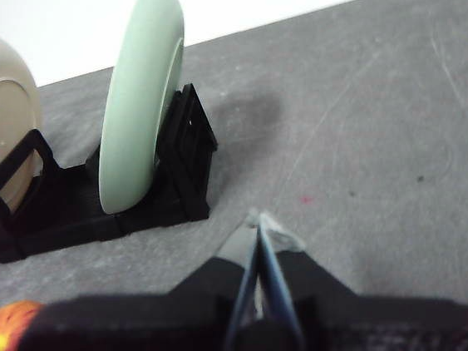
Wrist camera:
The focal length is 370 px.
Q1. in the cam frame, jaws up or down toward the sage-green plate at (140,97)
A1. Up

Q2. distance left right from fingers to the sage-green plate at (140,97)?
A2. 7.4 centimetres to the left

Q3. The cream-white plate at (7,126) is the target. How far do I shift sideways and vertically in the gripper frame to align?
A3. 23.1 centimetres to the left, 3.2 centimetres down

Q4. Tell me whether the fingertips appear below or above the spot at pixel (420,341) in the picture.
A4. Above

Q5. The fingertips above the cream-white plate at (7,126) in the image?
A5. No

